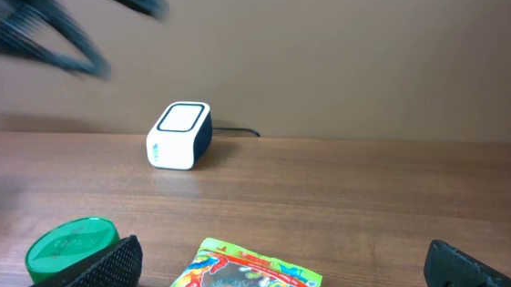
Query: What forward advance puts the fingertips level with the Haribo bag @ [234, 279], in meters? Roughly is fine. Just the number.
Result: 0.12
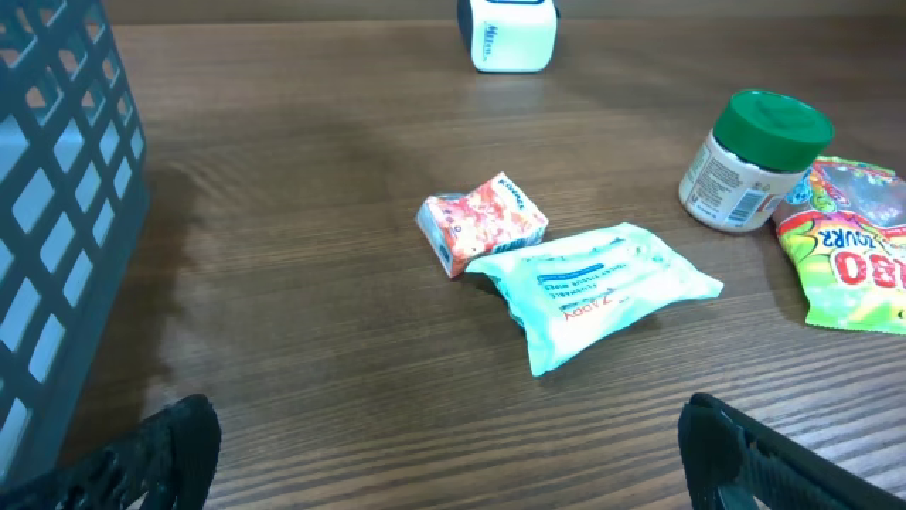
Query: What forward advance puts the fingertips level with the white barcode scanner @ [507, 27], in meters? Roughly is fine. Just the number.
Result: 0.44
